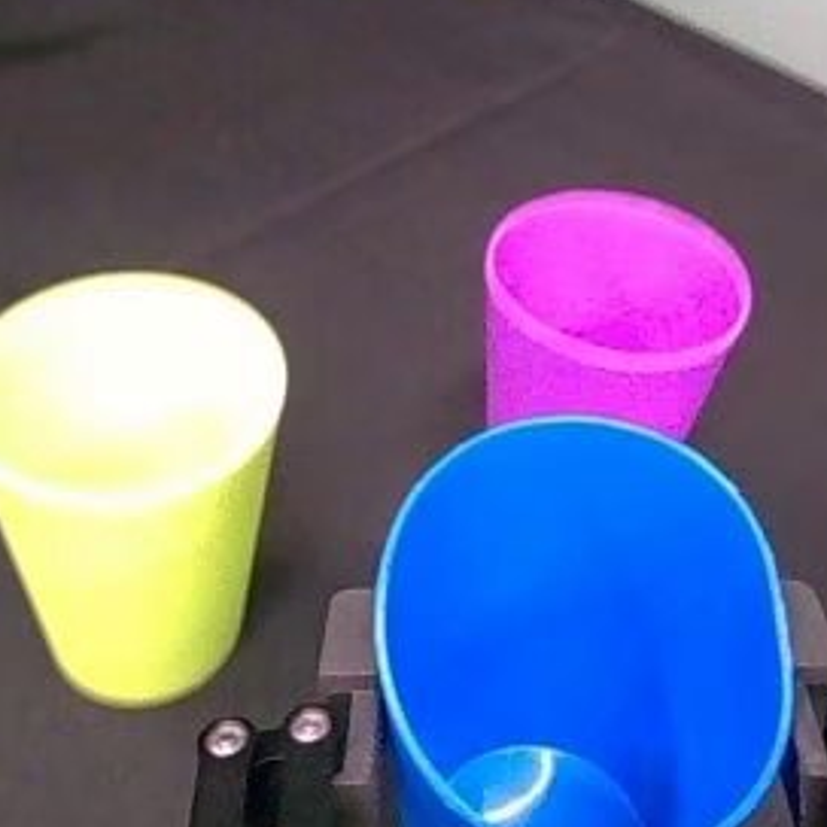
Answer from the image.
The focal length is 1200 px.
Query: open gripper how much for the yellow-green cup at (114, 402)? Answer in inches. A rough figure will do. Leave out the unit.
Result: 2
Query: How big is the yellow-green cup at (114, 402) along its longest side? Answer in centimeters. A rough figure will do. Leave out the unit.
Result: 9
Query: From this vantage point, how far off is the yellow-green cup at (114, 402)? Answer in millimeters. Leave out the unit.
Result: 267
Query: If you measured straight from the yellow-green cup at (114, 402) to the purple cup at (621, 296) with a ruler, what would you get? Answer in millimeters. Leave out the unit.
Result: 136
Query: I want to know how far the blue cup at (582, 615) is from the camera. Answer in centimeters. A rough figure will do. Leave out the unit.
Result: 19
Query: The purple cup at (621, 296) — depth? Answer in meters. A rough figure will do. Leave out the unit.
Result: 0.33
